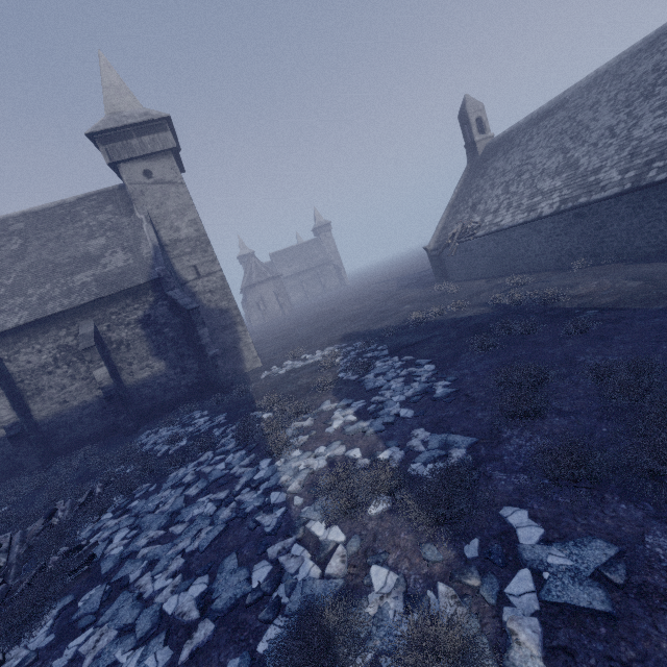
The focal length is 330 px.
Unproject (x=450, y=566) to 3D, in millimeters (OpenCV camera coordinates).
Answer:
(1483, 2947, 4219)

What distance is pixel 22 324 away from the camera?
1584 cm

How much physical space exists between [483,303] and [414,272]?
3180 cm

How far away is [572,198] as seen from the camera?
15.8 m

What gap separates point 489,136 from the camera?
26.5 meters

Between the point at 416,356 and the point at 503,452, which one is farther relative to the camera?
the point at 416,356

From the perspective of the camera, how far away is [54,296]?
54.5 ft

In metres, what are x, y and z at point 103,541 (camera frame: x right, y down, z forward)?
(-5.41, 4.89, 7.85)

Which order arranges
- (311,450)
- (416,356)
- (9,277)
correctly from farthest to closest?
(9,277), (416,356), (311,450)

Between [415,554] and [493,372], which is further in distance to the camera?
[493,372]

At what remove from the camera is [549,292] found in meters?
12.5

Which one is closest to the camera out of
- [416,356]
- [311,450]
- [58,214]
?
[311,450]

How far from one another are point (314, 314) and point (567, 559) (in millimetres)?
38861

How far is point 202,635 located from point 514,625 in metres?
3.89

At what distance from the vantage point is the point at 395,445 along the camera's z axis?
7.18m

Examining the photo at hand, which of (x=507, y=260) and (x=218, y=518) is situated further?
(x=507, y=260)

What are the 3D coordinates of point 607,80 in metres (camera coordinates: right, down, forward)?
(14.18, -13.10, 17.28)

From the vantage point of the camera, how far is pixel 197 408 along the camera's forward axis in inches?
667

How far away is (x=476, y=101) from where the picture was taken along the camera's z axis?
86.1 feet

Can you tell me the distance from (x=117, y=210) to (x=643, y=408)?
78.0 feet

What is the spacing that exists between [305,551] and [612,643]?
372 centimetres

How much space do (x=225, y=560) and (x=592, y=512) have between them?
18.2 feet

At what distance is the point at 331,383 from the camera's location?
12.1 meters
